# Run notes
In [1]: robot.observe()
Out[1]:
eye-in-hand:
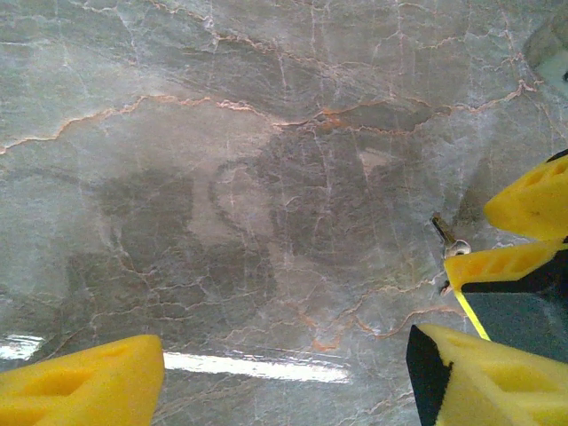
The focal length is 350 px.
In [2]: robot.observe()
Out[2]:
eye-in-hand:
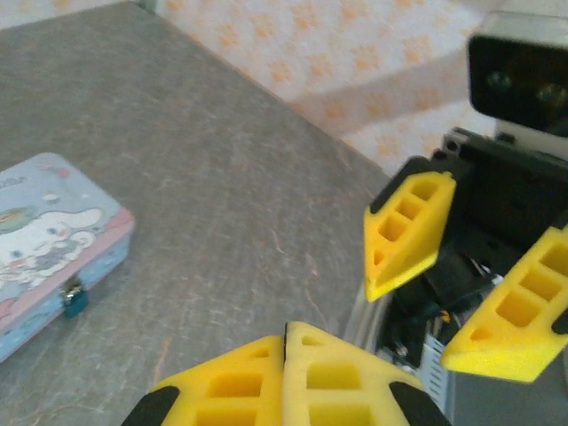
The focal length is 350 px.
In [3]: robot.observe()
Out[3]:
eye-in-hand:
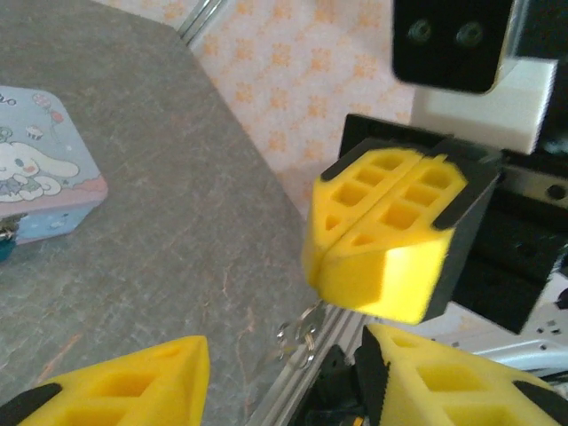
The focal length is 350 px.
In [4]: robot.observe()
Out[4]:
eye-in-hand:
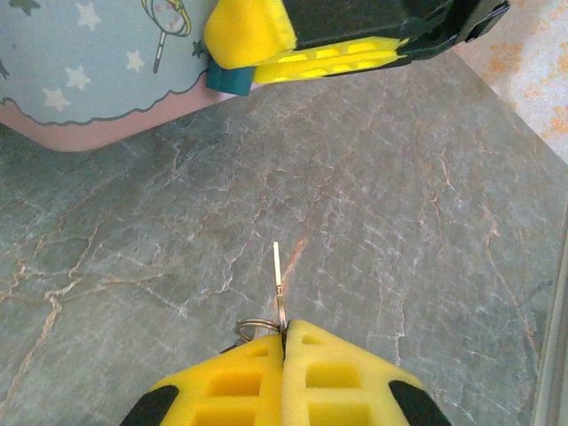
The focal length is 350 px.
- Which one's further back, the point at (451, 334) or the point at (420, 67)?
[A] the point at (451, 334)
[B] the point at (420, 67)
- B
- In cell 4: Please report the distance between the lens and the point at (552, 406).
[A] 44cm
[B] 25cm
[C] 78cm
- B
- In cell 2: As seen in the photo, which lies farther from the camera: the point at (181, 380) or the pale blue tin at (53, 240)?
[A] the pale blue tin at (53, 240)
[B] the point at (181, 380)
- A
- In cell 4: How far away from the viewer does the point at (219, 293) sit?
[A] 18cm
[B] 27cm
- A
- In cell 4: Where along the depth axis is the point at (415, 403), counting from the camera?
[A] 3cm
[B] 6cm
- B
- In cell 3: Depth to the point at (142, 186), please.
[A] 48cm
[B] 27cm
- A
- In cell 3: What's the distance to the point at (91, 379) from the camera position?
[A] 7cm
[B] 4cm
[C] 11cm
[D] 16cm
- A
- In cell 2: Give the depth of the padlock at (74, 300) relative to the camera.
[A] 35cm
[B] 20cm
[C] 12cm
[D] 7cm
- A
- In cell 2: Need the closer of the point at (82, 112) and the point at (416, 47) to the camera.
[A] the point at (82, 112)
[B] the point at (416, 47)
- A
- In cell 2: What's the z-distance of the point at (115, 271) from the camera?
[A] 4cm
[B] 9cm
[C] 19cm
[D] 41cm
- D
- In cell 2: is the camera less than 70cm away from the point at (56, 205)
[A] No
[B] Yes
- B
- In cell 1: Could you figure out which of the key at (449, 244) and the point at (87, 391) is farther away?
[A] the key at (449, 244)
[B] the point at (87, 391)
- A
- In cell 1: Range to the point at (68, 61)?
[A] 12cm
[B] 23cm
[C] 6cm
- A
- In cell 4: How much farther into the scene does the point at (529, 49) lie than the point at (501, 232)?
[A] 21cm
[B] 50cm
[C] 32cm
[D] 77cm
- A
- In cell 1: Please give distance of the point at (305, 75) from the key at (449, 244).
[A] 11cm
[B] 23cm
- A
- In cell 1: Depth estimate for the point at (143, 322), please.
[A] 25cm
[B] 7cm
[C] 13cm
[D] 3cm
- C
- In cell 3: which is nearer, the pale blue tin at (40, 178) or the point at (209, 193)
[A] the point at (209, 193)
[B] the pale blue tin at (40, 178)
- B
